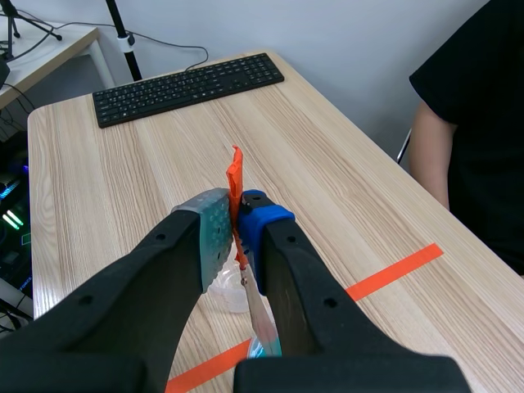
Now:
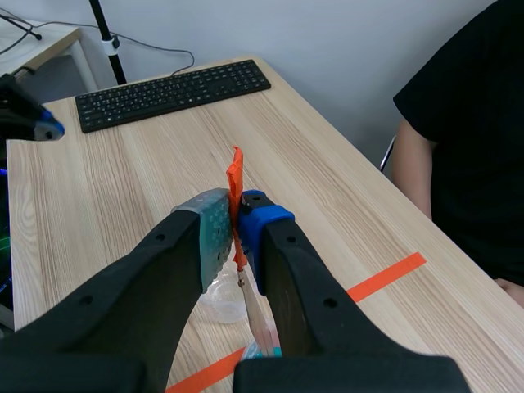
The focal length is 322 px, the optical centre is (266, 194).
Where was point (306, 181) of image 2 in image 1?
[319, 172]
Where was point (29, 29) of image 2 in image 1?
[50, 30]
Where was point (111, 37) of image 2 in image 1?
[127, 34]
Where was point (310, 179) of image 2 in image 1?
[323, 170]
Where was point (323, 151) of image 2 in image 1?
[337, 142]
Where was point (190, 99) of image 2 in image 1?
[203, 93]
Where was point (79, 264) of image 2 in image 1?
[94, 254]
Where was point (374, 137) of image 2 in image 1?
[391, 130]
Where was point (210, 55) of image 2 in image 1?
[224, 50]
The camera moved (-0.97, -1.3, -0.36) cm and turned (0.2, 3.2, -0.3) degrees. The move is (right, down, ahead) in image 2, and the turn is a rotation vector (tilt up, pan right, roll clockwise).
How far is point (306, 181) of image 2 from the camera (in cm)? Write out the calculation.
Same point in image 1: (319, 172)
Lens distortion: small
Without the rotation = (319, 172) rotated by (-0.2, -3.2, 0.3) degrees = (301, 174)
Shift in y = 174 - 181 = -7 px, too small to triangulate
Depth by eye ≈ 58.4 cm
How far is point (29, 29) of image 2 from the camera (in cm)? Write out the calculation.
Same point in image 1: (50, 30)
Lens distortion: small
Without the rotation = (50, 30) rotated by (-0.2, -3.2, 0.3) degrees = (24, 24)
Shift in x = 24 - 29 = -5 px, too small to triangulate
Depth by eye ≈ 87.6 cm
